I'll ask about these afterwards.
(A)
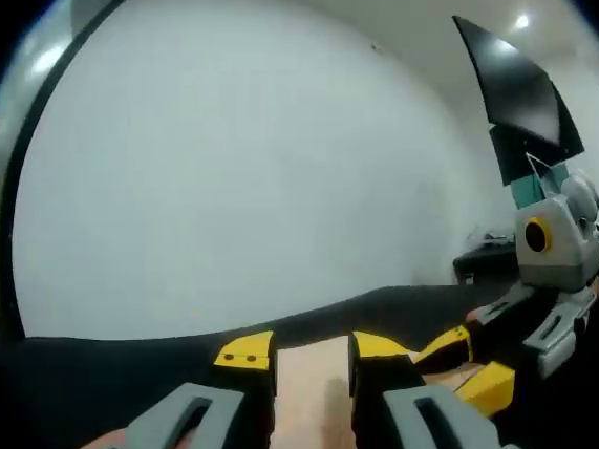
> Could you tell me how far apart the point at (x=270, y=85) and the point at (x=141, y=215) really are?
56.9 cm
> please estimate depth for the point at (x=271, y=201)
58.7 cm
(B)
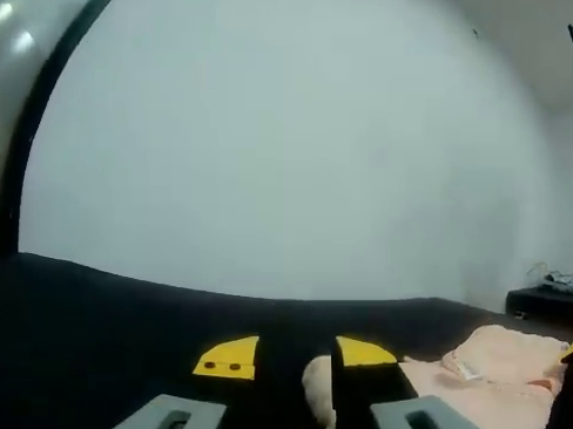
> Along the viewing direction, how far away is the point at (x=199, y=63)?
47.1 cm
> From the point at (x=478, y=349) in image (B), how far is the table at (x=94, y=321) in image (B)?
45.6 cm
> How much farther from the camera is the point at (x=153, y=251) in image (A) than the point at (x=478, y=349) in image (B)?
21.9 cm
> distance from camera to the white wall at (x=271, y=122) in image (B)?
52.2 cm
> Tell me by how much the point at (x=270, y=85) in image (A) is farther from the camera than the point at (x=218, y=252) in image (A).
15.3 cm
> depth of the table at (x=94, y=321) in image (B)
20.4 cm
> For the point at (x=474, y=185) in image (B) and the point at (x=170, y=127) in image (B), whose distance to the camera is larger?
The point at (x=474, y=185) in image (B)
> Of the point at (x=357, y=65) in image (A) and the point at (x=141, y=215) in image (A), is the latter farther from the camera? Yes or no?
No
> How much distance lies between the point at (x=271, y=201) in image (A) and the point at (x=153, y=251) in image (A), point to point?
32.4 cm
